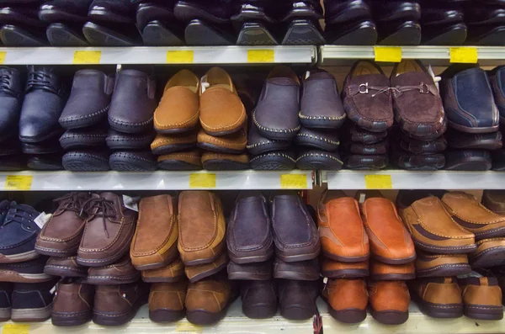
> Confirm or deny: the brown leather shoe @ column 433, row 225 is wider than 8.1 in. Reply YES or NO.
NO
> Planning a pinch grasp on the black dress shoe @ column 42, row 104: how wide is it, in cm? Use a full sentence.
To grasp the black dress shoe @ column 42, row 104, the gripper must open about 9.1 cm.
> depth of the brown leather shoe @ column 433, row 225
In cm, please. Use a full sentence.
The brown leather shoe @ column 433, row 225 sits 112.7 cm from the camera.
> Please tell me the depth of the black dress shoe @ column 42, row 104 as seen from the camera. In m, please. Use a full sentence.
Measured from the camera, the black dress shoe @ column 42, row 104 is 1.126 m away.
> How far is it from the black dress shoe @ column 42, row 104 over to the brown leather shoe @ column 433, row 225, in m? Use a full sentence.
The actual distance between the black dress shoe @ column 42, row 104 and the brown leather shoe @ column 433, row 225 is close to 0.922 m.
